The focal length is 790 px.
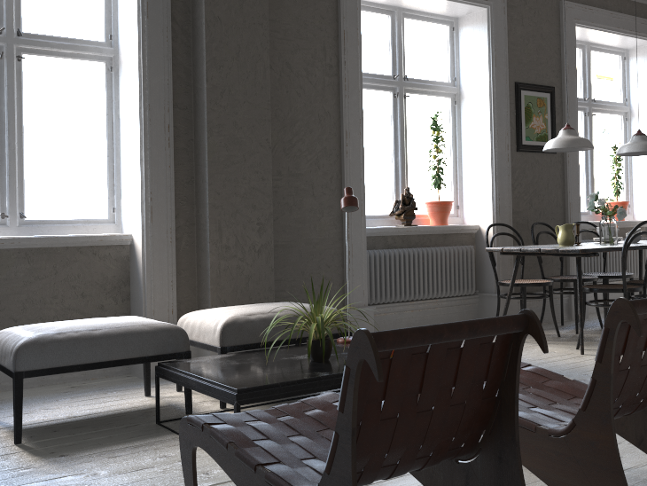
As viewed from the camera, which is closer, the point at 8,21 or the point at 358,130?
the point at 8,21

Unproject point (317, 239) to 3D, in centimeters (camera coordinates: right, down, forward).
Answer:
(-4, -2, 569)

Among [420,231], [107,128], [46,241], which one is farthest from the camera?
[420,231]

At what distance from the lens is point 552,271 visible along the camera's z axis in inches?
279

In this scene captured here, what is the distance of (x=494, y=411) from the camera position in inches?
77.2

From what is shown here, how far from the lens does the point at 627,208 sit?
833 cm

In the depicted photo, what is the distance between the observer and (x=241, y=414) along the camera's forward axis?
7.89 feet

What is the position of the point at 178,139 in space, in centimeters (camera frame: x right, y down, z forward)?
(-94, -67, 511)

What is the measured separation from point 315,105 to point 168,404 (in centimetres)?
247

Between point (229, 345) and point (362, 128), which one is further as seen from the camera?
point (362, 128)

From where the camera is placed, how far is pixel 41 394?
462cm

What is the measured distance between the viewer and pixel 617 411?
7.70 feet

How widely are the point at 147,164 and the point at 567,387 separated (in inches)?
123

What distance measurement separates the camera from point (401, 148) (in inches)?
259

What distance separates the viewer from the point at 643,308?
83.2 inches

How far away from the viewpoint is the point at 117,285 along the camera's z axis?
5.12m

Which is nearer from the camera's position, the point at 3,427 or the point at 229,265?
the point at 3,427

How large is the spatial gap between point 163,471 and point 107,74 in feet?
10.0

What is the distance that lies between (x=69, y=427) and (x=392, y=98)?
3889mm

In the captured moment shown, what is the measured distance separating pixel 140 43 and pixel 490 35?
3.12 meters

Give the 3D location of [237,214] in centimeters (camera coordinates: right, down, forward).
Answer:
(-55, -19, 512)

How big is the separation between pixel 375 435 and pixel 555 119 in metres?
5.90

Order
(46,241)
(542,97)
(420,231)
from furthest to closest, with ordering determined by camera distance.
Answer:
(542,97) → (420,231) → (46,241)
